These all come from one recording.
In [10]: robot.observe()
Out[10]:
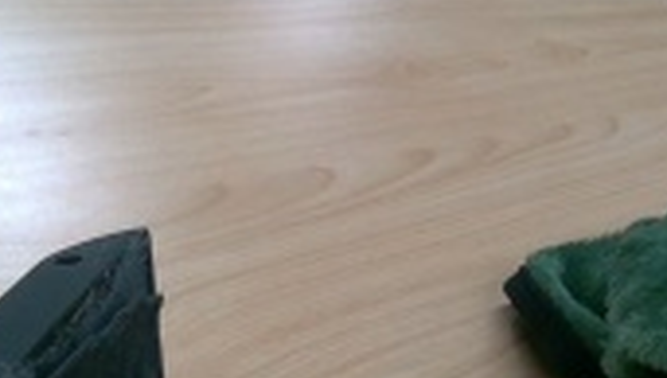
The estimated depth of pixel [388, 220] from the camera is 295 mm.
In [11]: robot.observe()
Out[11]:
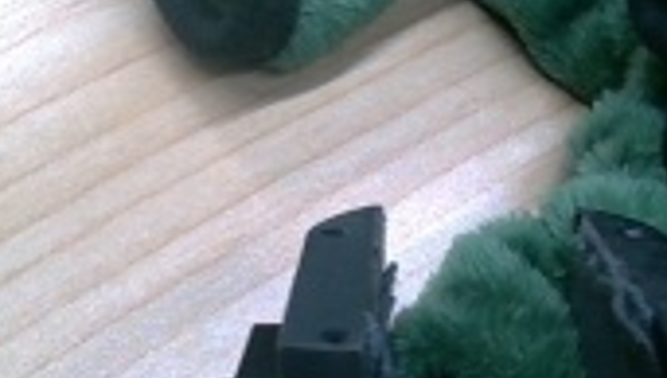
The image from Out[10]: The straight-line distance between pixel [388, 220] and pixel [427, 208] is 19 mm.
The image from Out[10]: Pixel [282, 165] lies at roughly 309 mm from the camera.
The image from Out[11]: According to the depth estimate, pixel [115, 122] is 128 mm from the camera.
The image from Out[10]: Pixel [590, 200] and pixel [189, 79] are 168 mm apart.
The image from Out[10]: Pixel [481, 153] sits 347 mm from the camera.
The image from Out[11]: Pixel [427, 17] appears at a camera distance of 153 mm.
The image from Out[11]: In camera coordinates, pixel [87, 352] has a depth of 106 mm.
